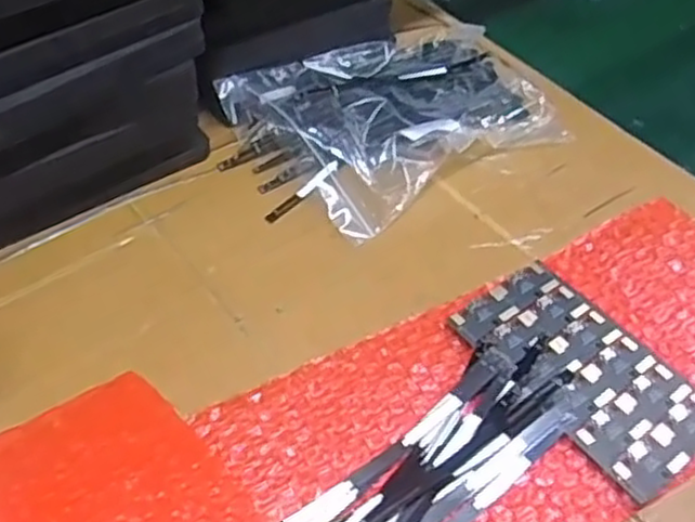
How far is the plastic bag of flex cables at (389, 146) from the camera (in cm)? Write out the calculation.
Opposite edges: (224, 169), (542, 92)
Physical span ≈ 22.5 cm
Span in the image = sqrt((542 - 224)^2 + (169 - 92)^2) = 327 px
Focal length ≈ 770 px
Depth = focal length * physical span / span in the image = 770 * 22.5 / 327 = 53.0 cm
